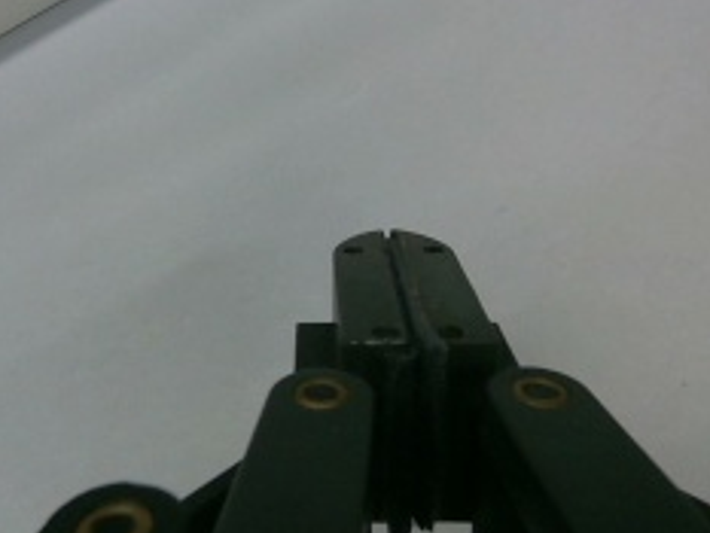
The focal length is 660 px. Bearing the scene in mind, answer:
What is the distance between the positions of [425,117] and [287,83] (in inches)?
1.47

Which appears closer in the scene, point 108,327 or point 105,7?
point 108,327

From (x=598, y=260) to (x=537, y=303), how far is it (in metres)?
0.02

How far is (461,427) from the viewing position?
8.0 cm

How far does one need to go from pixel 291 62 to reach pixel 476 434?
12.6 centimetres

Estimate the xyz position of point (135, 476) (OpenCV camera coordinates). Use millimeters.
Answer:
(-48, 46, 145)

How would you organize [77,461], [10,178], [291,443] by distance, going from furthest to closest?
[10,178], [77,461], [291,443]

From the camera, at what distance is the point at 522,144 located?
165mm

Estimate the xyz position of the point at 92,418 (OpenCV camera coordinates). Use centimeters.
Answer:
(-6.0, 3.5, 14.9)

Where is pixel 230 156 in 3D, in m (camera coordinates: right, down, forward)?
(-0.032, -0.028, 0.167)

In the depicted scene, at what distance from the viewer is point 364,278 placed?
0.317 ft

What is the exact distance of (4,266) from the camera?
0.16 metres

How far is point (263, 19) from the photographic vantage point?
179 mm

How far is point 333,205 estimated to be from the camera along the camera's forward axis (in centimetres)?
16.2

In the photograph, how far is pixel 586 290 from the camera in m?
0.15

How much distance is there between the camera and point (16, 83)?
0.578ft

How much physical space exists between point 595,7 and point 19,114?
6.21 inches

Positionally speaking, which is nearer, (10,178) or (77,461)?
(77,461)

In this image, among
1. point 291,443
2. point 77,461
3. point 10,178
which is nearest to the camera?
point 291,443

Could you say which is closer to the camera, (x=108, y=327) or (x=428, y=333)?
(x=428, y=333)

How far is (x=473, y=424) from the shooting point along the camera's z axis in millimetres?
79

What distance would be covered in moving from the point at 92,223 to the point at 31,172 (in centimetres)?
2.4
